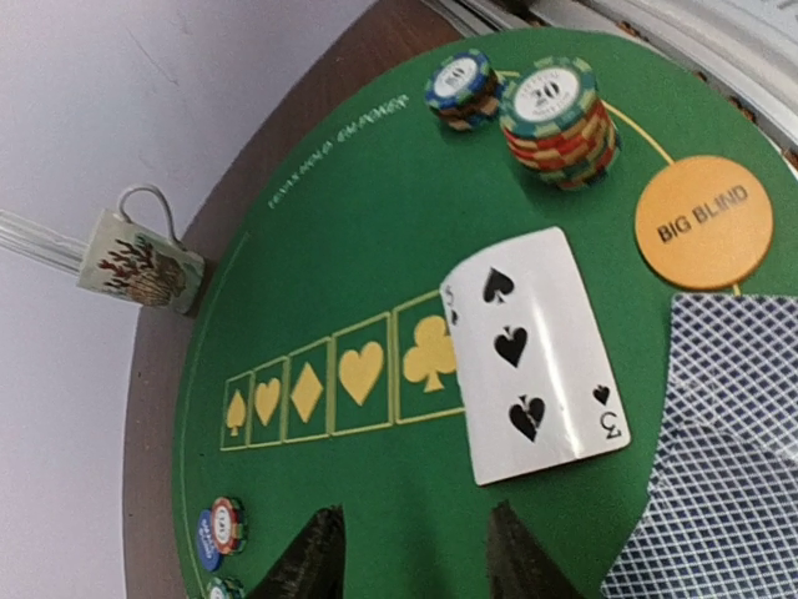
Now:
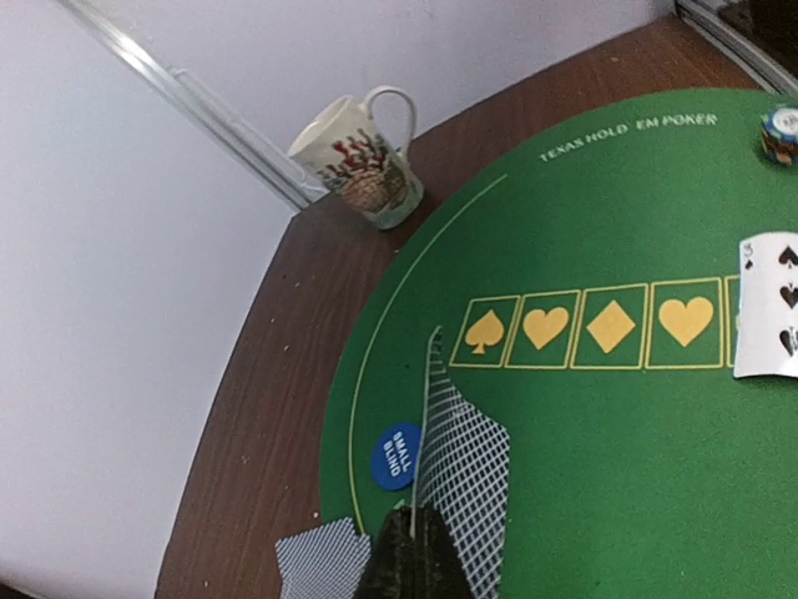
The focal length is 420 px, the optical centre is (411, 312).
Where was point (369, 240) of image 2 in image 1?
[178, 327]
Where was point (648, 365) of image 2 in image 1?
[334, 431]
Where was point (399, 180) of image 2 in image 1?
[173, 268]
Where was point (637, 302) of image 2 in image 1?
[323, 360]
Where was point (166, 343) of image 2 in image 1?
[64, 472]
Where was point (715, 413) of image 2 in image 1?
[390, 480]
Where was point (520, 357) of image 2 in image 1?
[256, 435]
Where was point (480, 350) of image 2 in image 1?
[235, 432]
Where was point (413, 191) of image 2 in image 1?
[191, 271]
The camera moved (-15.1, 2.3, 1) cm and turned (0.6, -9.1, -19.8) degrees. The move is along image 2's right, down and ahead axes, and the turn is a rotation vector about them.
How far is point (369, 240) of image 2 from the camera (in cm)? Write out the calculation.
Match in image 1: (178, 327)
Lens distortion: too large to triangulate
Depth ≈ 48.6 cm
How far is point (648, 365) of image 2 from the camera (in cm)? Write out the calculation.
Match in image 1: (334, 431)
Lens distortion: too large to triangulate
Depth ≈ 19.7 cm
